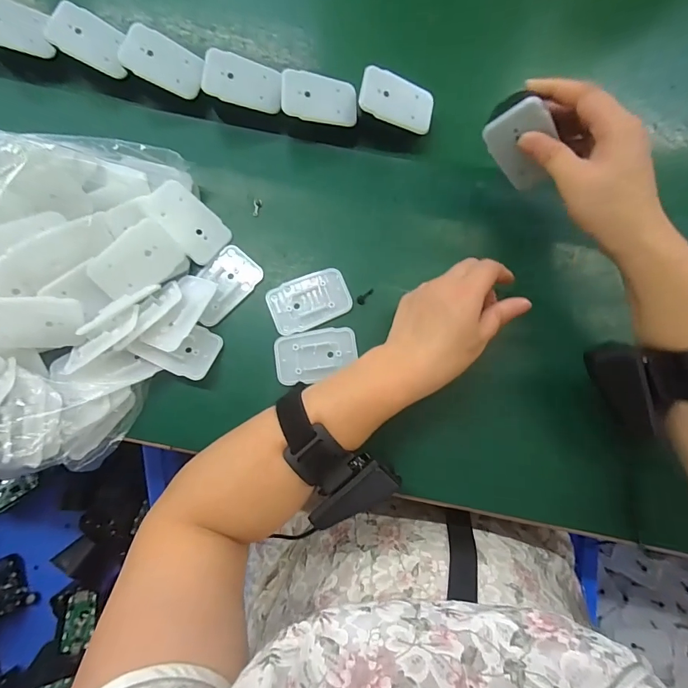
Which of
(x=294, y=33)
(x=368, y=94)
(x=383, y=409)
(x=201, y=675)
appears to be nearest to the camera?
(x=201, y=675)

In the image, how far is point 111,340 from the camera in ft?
1.003

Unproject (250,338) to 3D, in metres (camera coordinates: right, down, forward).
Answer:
(-0.080, -0.005, 0.340)

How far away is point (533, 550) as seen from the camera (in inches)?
14.99

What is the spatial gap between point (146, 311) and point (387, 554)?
0.958 ft

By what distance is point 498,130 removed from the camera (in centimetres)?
29.6

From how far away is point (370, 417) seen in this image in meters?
0.276

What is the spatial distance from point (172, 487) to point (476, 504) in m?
0.299

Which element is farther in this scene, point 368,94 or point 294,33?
point 294,33

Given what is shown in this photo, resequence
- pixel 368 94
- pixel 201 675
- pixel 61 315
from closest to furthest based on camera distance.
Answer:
1. pixel 201 675
2. pixel 61 315
3. pixel 368 94

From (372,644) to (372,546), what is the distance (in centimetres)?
14.5

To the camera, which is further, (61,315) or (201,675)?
(61,315)

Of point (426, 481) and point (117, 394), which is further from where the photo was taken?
point (426, 481)

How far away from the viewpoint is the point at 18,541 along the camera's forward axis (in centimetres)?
51.5

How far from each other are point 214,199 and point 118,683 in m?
0.332

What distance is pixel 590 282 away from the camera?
360 mm

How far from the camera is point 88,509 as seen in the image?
1.665ft

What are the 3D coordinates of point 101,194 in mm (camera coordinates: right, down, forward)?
(-200, -123, 325)

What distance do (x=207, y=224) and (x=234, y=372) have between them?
5.15 inches

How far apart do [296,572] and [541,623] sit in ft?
0.771

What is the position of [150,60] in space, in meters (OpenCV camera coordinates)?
(-0.168, -0.247, 0.344)

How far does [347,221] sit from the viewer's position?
361 millimetres

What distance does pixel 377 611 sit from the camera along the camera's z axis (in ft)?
0.798
